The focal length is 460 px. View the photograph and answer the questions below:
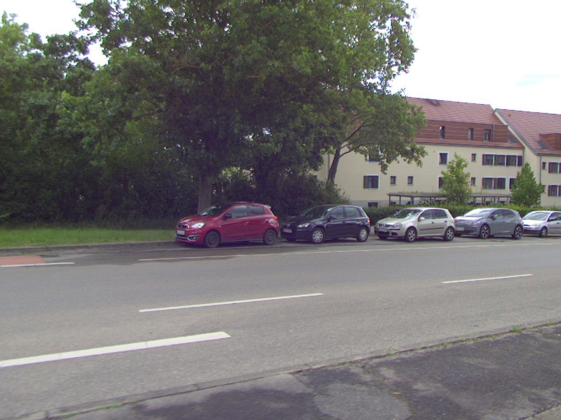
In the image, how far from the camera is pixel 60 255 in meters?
11.5

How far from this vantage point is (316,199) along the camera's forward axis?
29977 mm

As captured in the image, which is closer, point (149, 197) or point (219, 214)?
point (219, 214)

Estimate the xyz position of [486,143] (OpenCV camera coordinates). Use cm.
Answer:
(2543, -792, 5791)

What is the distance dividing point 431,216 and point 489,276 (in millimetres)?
11312

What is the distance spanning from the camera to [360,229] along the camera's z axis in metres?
19.4

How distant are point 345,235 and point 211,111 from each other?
7914mm

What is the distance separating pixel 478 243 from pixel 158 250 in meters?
11.8

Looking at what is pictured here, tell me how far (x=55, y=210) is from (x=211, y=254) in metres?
12.7

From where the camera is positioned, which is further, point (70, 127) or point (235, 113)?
point (70, 127)

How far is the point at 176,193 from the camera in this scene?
2442 centimetres

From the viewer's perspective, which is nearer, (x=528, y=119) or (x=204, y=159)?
(x=204, y=159)

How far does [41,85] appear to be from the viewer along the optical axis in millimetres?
20590

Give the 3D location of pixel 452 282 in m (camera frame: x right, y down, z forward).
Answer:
(3.35, 1.36, 9.20)

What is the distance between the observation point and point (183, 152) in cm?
1750

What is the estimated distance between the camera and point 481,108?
63744 mm

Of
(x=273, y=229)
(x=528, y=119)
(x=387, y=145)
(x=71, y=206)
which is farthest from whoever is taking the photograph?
(x=528, y=119)

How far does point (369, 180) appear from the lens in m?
51.6

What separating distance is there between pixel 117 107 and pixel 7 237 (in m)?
5.24

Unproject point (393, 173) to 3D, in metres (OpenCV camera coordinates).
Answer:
(12.70, -4.00, 52.49)

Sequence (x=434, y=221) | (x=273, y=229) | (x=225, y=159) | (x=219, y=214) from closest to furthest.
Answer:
(x=219, y=214) → (x=273, y=229) → (x=225, y=159) → (x=434, y=221)

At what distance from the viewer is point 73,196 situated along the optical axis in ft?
75.5

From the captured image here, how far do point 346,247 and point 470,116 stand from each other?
52711mm
